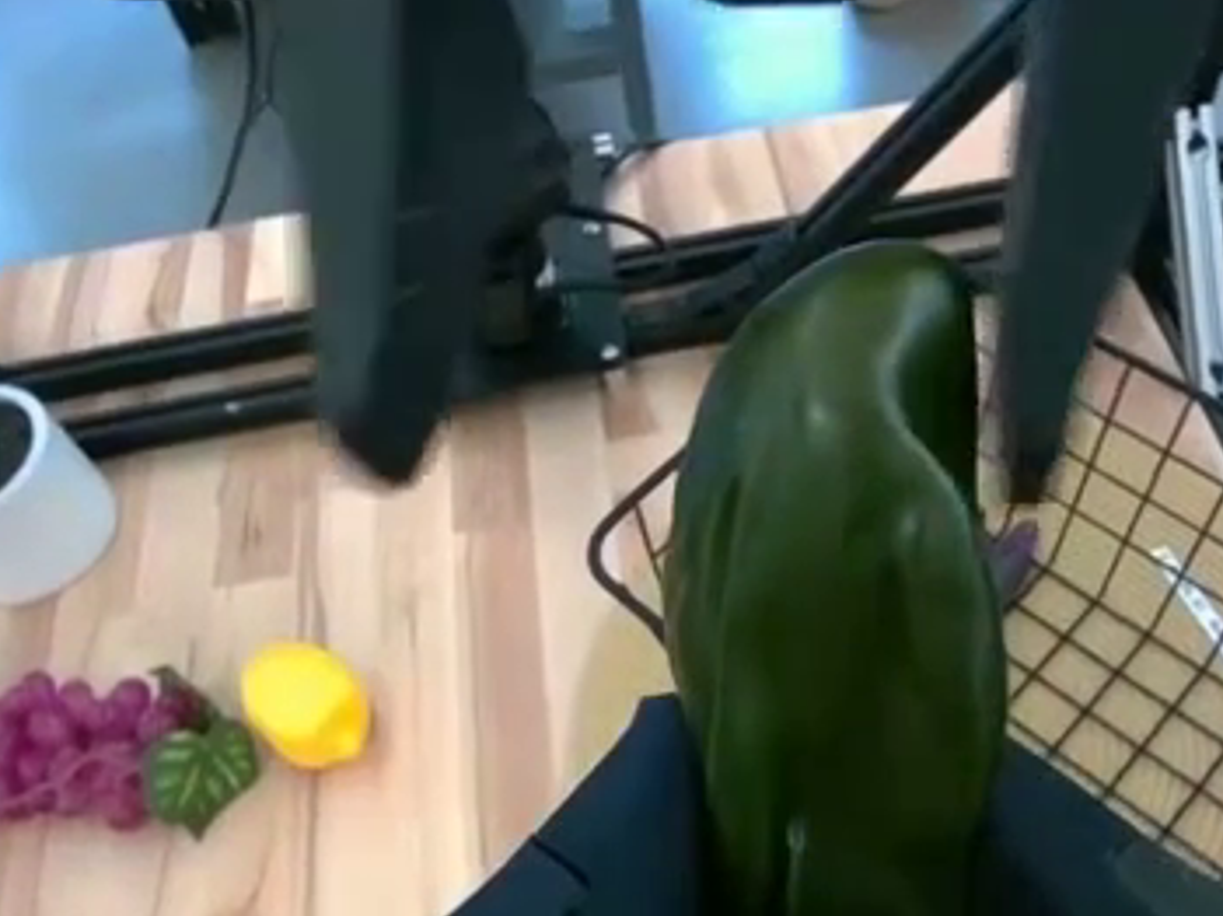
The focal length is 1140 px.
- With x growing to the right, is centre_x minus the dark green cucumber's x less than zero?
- yes
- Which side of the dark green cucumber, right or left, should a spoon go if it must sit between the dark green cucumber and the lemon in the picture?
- left
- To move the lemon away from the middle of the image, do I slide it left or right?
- left
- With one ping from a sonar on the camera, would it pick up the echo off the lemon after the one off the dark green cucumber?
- yes
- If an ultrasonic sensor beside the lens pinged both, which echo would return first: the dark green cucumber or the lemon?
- the dark green cucumber
